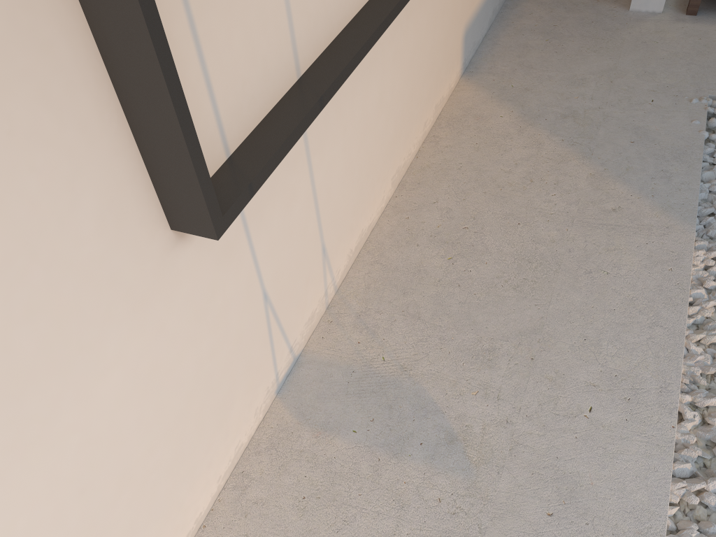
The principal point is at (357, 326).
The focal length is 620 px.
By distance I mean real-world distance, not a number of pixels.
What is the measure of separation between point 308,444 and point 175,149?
95 cm

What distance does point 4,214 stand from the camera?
0.83 m

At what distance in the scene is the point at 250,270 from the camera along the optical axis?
150cm

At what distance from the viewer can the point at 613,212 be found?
2.23 m

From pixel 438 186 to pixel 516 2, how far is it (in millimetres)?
1718

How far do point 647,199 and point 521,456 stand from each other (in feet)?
3.95

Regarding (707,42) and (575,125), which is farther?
(707,42)

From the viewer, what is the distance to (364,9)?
1.68 meters

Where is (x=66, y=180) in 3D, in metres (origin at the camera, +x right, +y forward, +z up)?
(-0.43, 0.92, 0.22)

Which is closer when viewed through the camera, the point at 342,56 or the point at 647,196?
the point at 342,56

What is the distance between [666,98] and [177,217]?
7.93 ft

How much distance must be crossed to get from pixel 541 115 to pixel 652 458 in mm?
1665

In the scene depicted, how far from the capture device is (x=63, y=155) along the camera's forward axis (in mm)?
903

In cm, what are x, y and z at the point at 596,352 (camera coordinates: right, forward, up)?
(71, 184, -8)

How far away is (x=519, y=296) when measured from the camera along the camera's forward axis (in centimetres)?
201

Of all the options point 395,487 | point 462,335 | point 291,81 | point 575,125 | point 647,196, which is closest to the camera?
point 291,81

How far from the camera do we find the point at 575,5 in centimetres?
336

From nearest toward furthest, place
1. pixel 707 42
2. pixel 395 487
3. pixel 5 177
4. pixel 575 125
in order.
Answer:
pixel 5 177 → pixel 395 487 → pixel 575 125 → pixel 707 42

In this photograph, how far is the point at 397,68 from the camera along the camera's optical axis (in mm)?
2116

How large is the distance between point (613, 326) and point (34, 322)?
1599 millimetres

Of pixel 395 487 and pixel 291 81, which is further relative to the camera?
pixel 395 487

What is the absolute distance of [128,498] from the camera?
1259mm

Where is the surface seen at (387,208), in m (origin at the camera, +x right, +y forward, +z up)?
(0.11, 2.36, 0.45)
